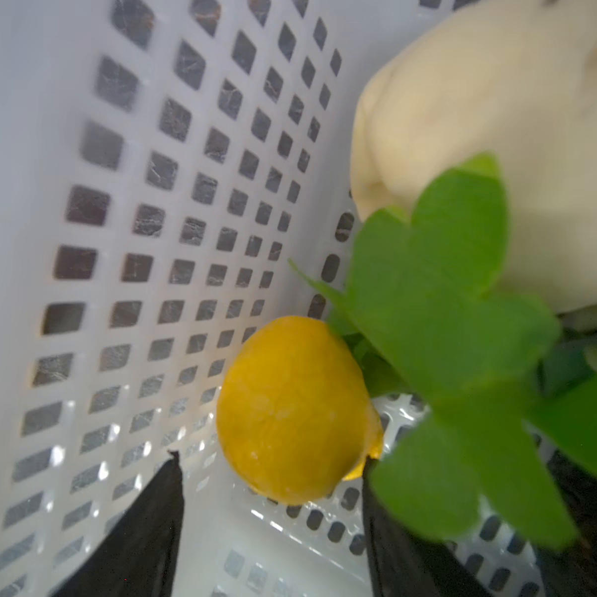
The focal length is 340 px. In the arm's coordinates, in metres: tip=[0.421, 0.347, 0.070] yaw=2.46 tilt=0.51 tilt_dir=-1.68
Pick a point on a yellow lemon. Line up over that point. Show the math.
Yellow lemon: pixel (292, 408)
Where the gripper would land: (267, 479)
Error right in the image ≈ 0.007 m
Error up in the image ≈ 0.021 m
Image right, in the arm's axes = (cos(yaw), sin(yaw)) = (cos(2.46), sin(2.46)) = (-0.777, 0.630)
Image up, in the arm's axes = (-sin(yaw), cos(yaw)) = (-0.630, -0.777)
Move = error right × image right + error up × image up = 0.007 × (-0.777, 0.630) + 0.021 × (-0.630, -0.777) = (-0.019, -0.012) m
Target = tip + move = (0.421, 0.347) + (-0.019, -0.012) = (0.402, 0.335) m
Distance to move = √((-0.019)² + (-0.012)²) = 0.022 m
Already lined up (within 0.02 m)? 0.022 ≥ 0.02, so no
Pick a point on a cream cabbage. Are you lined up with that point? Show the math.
Cream cabbage: pixel (538, 129)
Where the gripper would land: (267, 479)
Error right in the image ≈ 0.053 m
Error up in the image ≈ 0.076 m
Image right, in the arm's axes = (cos(yaw), sin(yaw)) = (cos(2.46), sin(2.46)) = (-0.777, 0.630)
Image up, in the arm's axes = (-sin(yaw), cos(yaw)) = (-0.630, -0.777)
Move = error right × image right + error up × image up = 0.053 × (-0.777, 0.630) + 0.076 × (-0.630, -0.777) = (-0.089, -0.026) m
Target = tip + move = (0.421, 0.347) + (-0.089, -0.026) = (0.332, 0.321) m
Distance to move = √((-0.089)² + (-0.026)²) = 0.093 m
Lined up (within 0.02 m)? 0.093 ≥ 0.02, so no
